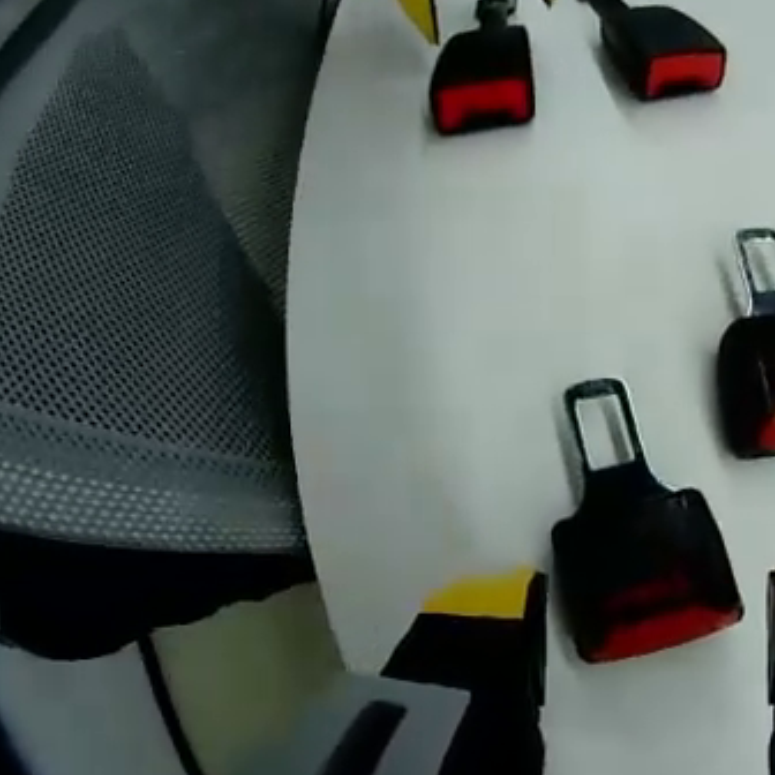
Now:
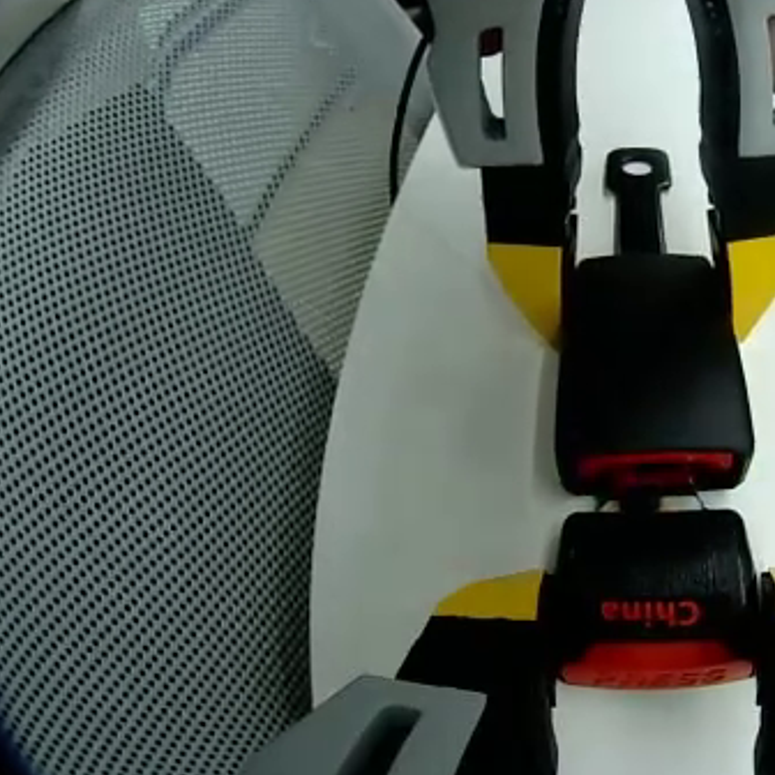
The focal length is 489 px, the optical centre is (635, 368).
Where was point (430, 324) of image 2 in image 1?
[349, 105]
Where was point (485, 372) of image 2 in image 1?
[387, 112]
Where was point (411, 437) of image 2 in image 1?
[345, 151]
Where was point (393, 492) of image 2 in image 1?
[335, 178]
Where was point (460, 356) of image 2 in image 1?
[370, 111]
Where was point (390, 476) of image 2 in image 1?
[333, 172]
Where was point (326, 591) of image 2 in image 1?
[291, 245]
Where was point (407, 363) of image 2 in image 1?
[337, 125]
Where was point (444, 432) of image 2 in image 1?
[365, 143]
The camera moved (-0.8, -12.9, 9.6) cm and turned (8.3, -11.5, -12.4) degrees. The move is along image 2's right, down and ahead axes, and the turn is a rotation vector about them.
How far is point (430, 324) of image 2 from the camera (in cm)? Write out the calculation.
Match in image 1: (349, 105)
Lens distortion: too large to triangulate
Estimated depth ≈ 17.0 cm
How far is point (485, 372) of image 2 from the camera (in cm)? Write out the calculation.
Match in image 1: (387, 112)
Lens distortion: too large to triangulate
Estimated depth ≈ 16.1 cm
